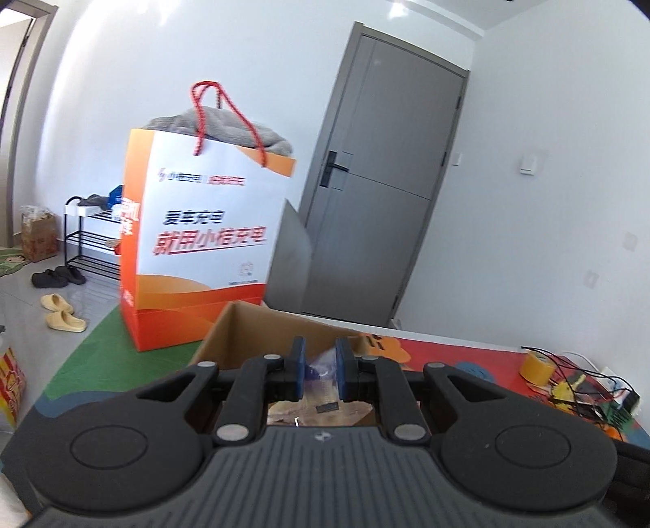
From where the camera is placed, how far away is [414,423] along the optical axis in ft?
0.21

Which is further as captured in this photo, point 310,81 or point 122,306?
point 310,81

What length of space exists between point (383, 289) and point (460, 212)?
793 mm

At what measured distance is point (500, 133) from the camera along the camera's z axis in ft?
4.25

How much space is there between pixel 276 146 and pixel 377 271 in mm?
1776

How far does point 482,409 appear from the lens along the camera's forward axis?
2.48 inches

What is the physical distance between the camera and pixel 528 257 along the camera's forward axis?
1036 mm

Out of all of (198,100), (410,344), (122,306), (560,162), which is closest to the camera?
(198,100)

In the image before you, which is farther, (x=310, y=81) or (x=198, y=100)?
(x=310, y=81)

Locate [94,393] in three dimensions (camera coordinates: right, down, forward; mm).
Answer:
(-244, 131, 238)

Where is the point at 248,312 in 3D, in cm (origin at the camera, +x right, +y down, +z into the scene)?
(-8.0, 4.4, 32.3)

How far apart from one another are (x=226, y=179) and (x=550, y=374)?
705 mm

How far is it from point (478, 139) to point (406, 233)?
811 millimetres

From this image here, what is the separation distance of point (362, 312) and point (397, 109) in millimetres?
1447

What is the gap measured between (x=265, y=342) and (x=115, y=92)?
2168mm

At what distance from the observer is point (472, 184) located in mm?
1532

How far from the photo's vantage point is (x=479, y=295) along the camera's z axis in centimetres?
132.0

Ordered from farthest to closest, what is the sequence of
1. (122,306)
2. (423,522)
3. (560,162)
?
(560,162)
(122,306)
(423,522)

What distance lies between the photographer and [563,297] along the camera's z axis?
81.6cm

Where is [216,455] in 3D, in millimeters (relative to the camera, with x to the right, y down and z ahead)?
(-21, 37, 50)

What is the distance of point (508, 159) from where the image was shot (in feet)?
4.03

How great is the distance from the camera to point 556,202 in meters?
0.91

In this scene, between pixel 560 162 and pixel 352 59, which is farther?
pixel 352 59
